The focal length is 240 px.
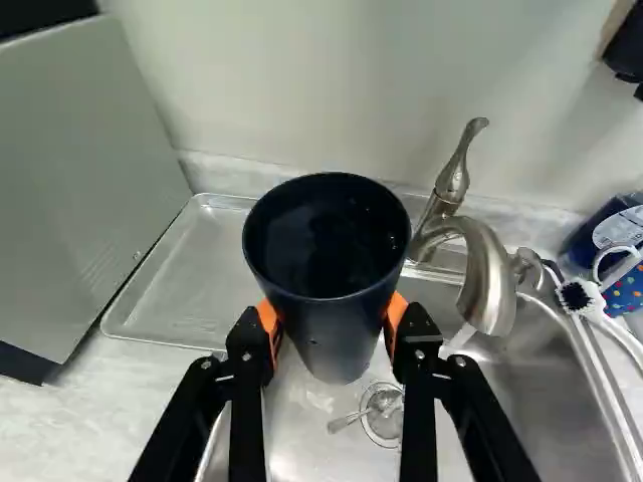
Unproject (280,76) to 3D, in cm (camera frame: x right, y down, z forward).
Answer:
(-7.9, -27.3, 37.6)

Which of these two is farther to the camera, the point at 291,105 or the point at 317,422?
the point at 291,105

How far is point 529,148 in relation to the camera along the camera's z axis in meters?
0.402

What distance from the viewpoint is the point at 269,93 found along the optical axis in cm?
39.7

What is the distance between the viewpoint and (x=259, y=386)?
0.360 ft

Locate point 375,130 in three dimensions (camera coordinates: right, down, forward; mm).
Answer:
(77, -209, 417)

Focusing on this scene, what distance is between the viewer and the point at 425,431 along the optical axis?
89 mm

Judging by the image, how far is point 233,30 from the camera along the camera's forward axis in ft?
1.112

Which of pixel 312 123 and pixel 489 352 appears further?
pixel 489 352

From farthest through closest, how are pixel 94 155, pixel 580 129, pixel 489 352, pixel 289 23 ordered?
pixel 489 352 → pixel 580 129 → pixel 289 23 → pixel 94 155

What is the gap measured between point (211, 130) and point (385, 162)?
340 millimetres

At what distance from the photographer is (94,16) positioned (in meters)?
0.266

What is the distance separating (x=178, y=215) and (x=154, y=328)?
0.729 feet

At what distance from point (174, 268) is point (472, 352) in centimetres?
66.1

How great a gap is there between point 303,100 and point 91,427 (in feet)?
1.754

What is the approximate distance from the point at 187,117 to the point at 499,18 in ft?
1.667

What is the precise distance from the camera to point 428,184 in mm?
482

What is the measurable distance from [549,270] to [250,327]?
62.0cm

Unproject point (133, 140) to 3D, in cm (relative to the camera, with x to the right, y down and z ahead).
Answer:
(-28.9, -16.0, 34.5)

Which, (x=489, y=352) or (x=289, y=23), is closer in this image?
(x=289, y=23)

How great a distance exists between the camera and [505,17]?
0.942 feet

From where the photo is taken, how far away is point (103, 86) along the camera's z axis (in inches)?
11.38

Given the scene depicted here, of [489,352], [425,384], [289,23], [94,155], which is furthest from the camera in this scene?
[489,352]
